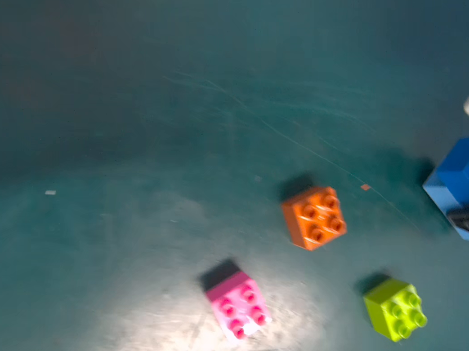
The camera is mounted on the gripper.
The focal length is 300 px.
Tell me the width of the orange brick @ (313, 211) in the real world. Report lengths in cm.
3.7
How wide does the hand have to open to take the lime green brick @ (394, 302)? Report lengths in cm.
3.9
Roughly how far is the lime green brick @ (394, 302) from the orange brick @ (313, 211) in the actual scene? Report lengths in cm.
9.9
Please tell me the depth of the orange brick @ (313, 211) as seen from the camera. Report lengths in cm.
20.3
